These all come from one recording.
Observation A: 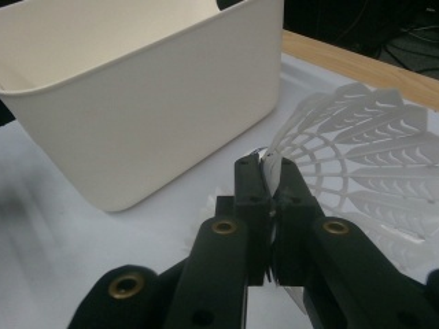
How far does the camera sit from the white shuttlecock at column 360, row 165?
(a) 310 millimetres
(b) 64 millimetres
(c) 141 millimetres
(c) 141 millimetres

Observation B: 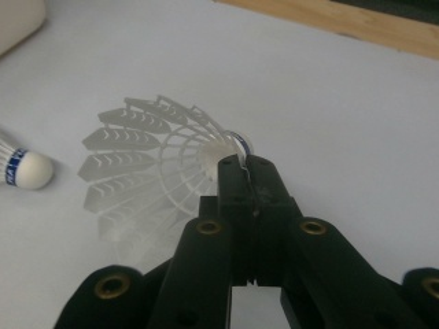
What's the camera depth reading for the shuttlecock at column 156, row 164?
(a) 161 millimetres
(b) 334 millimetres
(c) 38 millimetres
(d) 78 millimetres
(a) 161 millimetres

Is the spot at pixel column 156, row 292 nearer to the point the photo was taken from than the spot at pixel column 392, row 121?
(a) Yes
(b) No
(a) Yes

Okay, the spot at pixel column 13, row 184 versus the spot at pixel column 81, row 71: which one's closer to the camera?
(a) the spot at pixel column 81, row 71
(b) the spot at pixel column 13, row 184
(b) the spot at pixel column 13, row 184

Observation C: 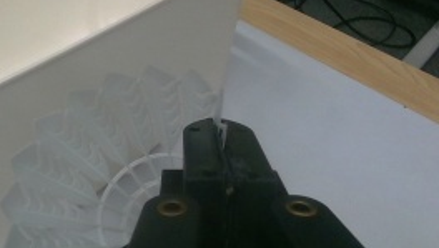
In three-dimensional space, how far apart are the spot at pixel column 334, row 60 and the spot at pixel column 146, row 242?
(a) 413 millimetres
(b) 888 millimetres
(a) 413 millimetres

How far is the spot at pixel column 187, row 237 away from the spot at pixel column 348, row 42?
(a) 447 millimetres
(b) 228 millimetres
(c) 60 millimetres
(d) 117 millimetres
(a) 447 millimetres

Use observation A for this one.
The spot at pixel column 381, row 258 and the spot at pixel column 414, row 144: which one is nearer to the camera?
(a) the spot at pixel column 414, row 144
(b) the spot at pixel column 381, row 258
(b) the spot at pixel column 381, row 258

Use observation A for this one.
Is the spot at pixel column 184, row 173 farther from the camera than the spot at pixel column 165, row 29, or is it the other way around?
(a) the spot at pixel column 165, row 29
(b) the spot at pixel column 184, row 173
(a) the spot at pixel column 165, row 29

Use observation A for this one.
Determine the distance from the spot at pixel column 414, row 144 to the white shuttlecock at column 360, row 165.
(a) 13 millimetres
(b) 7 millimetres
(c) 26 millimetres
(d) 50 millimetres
(c) 26 millimetres

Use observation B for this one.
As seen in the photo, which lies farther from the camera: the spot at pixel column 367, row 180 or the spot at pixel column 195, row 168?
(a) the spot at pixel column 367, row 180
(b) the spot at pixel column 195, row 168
(a) the spot at pixel column 367, row 180

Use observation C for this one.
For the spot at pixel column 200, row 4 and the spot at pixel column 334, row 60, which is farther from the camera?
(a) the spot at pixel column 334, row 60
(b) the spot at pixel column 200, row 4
(a) the spot at pixel column 334, row 60

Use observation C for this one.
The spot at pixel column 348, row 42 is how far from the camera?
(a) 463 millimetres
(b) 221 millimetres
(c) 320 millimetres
(a) 463 millimetres

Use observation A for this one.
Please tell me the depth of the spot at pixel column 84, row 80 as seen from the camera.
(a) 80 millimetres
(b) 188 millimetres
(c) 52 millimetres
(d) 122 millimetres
(b) 188 millimetres

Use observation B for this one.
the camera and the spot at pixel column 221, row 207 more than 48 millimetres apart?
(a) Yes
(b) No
(a) Yes

